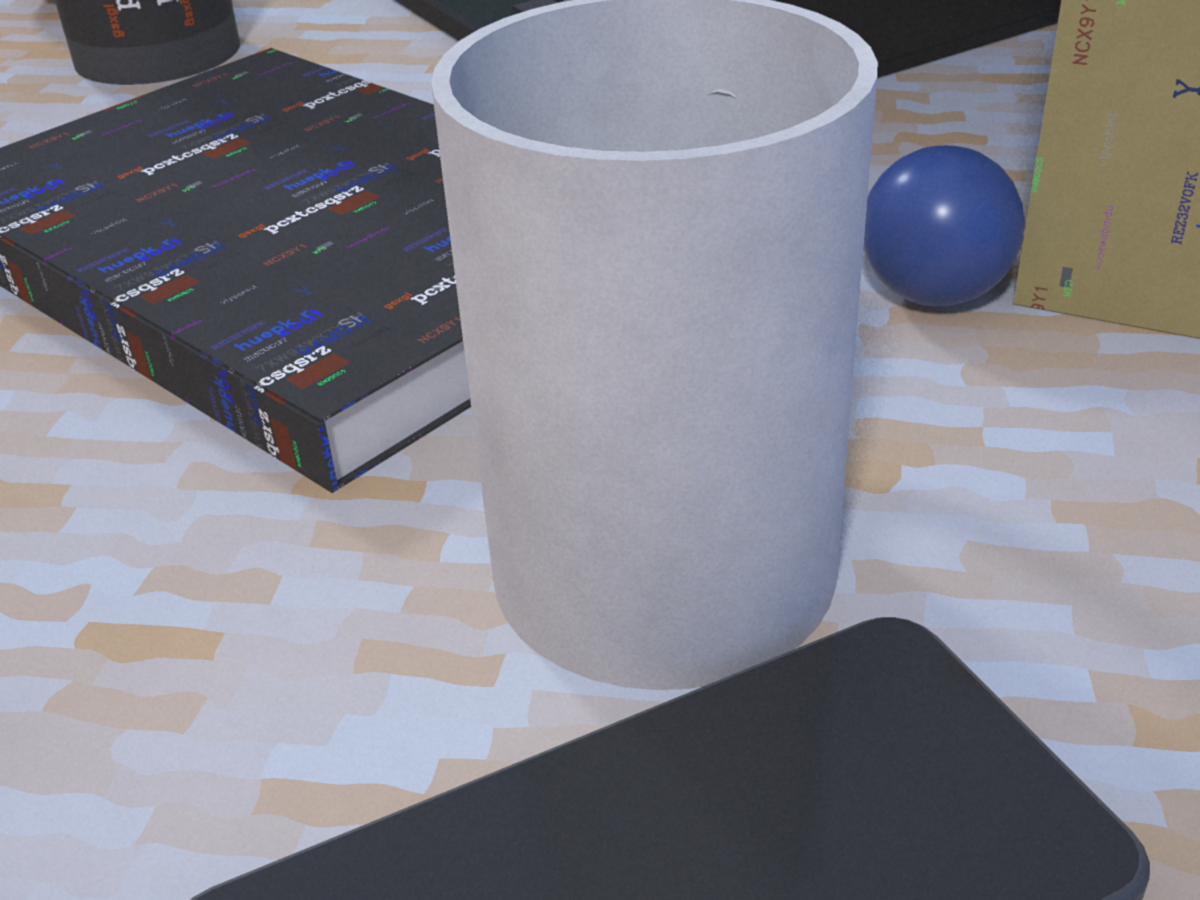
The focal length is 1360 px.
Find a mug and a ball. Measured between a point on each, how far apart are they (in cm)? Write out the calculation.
Mug: pixel (659, 321), depth ~ 21.5 cm
Ball: pixel (943, 225), depth ~ 34.6 cm
Gap in the image plane ~ 8.6 cm
Depth gap = 34.6 - 21.5 = 13.1 cm
Straight-line distance = sqrt(gap in the image plane**2 + depth gap**2) = sqrt(8.6**2 + 13.1**2) = 15.7 cm
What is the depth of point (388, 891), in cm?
22.2
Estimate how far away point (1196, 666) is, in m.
0.264
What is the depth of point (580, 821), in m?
0.231
